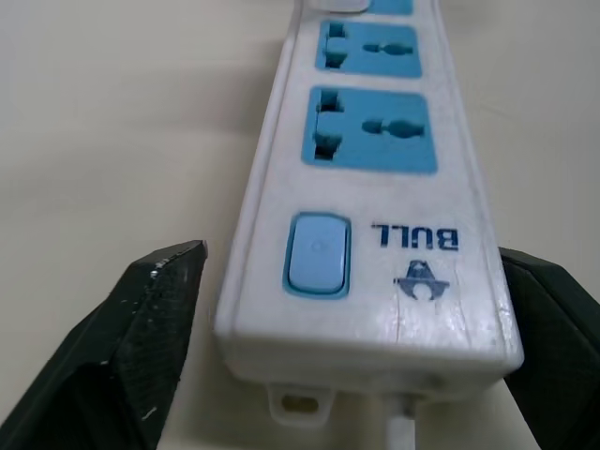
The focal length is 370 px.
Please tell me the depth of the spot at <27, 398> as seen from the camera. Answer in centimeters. 5.4
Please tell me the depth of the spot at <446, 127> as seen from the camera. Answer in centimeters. 10.1
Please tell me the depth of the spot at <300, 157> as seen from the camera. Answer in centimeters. 9.3
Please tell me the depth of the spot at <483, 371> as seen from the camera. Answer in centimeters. 6.7
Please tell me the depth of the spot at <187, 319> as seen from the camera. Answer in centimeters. 8.5
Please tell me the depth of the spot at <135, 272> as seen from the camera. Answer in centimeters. 7.3
